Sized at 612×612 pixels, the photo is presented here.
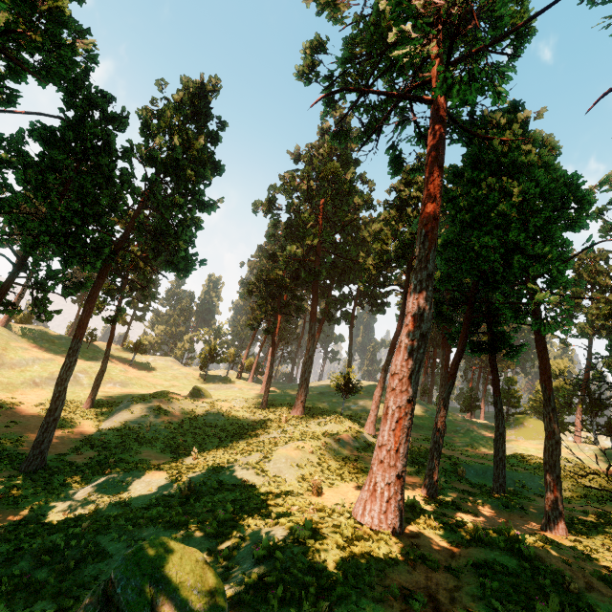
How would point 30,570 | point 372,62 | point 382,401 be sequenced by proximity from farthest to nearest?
point 382,401, point 372,62, point 30,570

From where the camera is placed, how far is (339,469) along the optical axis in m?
17.3

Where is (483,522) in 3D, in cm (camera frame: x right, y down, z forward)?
(776, 947, 1338)

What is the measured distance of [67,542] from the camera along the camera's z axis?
10609mm

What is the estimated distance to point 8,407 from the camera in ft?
84.7

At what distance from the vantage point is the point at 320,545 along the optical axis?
8539 millimetres

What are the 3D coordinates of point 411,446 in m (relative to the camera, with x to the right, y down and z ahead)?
(9.91, 13.13, 28.69)

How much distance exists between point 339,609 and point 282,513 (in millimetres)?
5631

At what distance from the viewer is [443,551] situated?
30.2ft

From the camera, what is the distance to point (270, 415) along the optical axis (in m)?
32.1

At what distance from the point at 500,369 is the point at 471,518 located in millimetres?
76940

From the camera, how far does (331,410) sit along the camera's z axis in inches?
1490

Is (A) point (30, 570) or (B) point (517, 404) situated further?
(B) point (517, 404)

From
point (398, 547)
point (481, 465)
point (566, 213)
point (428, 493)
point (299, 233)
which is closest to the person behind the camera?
point (398, 547)

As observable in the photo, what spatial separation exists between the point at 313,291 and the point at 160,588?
103 feet

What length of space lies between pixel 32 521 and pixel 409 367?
56.6 ft

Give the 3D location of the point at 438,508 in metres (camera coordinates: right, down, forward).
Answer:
(6.30, 9.62, 14.56)

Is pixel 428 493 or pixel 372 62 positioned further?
pixel 372 62

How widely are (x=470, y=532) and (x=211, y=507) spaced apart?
959cm

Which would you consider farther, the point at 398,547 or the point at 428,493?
the point at 428,493

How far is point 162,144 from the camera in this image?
19.8 m

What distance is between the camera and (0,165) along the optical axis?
15523mm

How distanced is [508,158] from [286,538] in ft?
69.7
